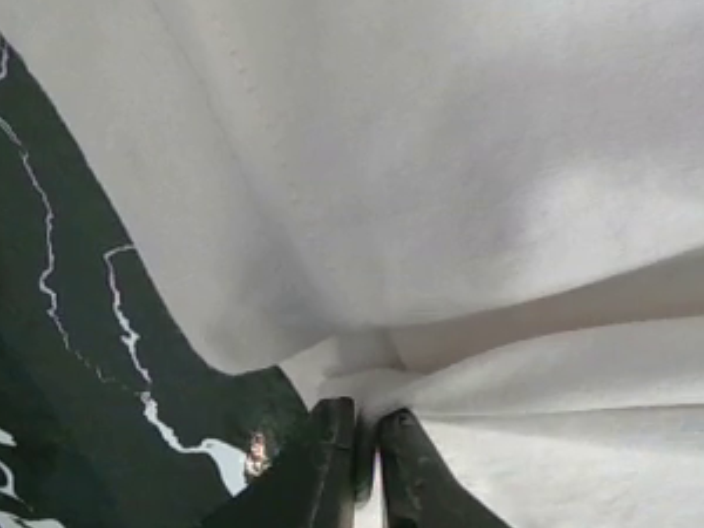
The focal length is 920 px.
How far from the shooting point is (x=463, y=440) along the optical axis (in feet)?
0.519

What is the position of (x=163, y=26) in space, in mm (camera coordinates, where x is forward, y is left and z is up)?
(126, 25, 32)

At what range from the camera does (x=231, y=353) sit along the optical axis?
0.156 metres

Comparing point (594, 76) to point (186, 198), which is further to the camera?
point (186, 198)

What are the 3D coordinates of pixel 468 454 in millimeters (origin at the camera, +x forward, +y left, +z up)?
(162, -21, -34)

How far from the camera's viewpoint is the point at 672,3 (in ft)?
0.379

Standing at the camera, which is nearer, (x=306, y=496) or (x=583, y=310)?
(x=306, y=496)

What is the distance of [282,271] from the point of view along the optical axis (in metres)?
0.146

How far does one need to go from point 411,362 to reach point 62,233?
60 mm

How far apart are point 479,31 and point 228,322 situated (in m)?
0.064

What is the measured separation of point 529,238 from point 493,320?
0.017 meters

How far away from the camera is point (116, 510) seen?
0.647 ft

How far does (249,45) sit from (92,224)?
42 millimetres

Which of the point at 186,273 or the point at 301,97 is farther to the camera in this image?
the point at 186,273

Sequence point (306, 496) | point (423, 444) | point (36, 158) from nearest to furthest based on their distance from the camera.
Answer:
1. point (306, 496)
2. point (423, 444)
3. point (36, 158)

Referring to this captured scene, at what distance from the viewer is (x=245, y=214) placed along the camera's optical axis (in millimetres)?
142

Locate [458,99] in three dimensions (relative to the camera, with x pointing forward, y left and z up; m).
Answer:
(0.126, -0.015, 0.022)

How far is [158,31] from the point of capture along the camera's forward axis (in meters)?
0.126

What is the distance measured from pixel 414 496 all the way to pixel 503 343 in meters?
0.052

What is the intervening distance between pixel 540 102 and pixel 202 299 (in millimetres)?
64

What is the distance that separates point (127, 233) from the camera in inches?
5.82

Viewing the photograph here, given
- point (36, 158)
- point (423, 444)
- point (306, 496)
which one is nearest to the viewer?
point (306, 496)

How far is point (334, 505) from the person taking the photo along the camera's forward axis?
0.100 meters
